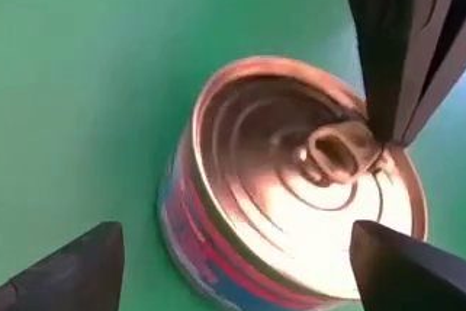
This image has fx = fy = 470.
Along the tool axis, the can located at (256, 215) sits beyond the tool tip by 1.0 in.
